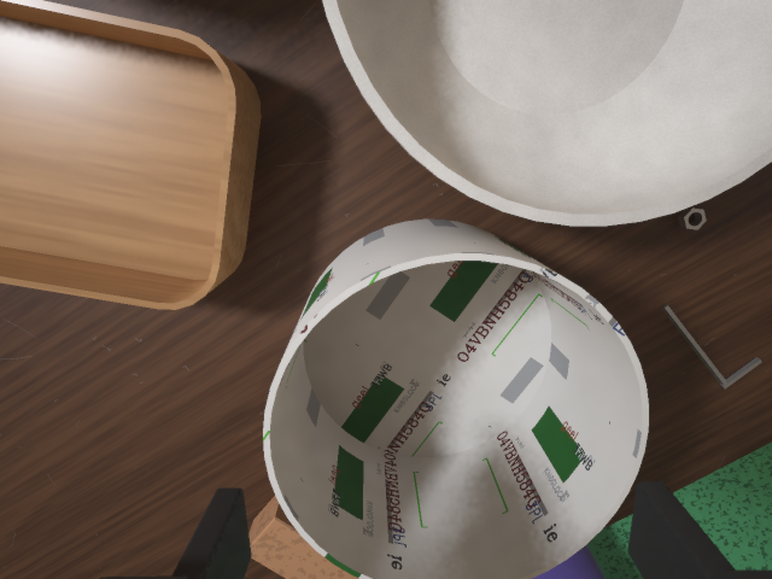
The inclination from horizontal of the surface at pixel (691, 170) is 74 degrees.
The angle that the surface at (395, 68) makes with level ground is 45 degrees.
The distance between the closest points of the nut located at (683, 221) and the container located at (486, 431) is 7.0 cm.
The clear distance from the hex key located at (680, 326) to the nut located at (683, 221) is 3.8 cm.
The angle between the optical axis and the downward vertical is 15 degrees.
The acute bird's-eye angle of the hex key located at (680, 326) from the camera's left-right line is 48 degrees.
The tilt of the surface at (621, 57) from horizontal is 0 degrees.
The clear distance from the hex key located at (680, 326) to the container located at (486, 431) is 5.4 cm.
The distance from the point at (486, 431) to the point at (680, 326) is 11.1 cm.
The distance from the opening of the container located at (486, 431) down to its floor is 8.2 cm.
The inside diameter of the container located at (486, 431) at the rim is 12.4 cm.
